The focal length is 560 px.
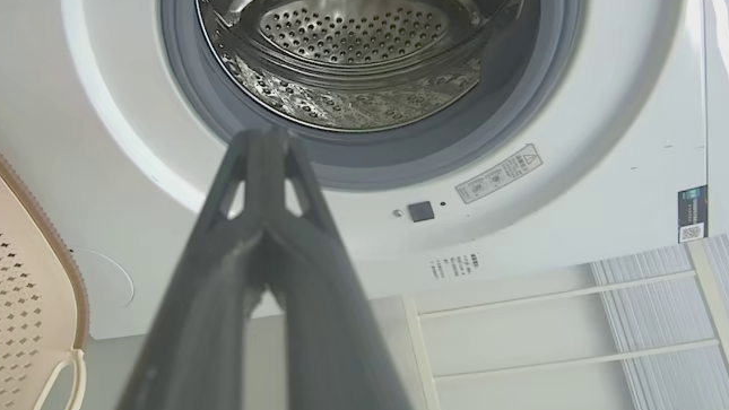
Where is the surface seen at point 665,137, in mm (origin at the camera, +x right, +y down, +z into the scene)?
(250, -59, 505)

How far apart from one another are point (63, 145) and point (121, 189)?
73 mm

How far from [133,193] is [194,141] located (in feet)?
0.299

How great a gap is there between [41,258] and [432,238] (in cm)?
39.5

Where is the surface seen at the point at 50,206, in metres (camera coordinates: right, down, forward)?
(-0.339, 0.005, 0.566)

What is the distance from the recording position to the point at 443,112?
547 millimetres

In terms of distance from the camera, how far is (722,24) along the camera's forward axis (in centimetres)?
44.2

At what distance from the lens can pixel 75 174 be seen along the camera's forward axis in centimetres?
53.6

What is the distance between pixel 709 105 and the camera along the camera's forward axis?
48.8 centimetres

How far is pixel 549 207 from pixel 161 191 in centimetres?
37.7

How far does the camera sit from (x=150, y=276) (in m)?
0.636

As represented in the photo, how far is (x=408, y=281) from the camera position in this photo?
0.620 metres

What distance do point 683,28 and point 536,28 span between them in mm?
104

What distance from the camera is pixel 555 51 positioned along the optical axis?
46.7 centimetres

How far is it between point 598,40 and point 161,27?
14.30 inches

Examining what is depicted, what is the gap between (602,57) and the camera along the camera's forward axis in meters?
0.471

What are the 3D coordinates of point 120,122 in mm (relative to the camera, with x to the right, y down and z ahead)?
(-233, -76, 501)

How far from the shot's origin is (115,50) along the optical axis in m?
0.459
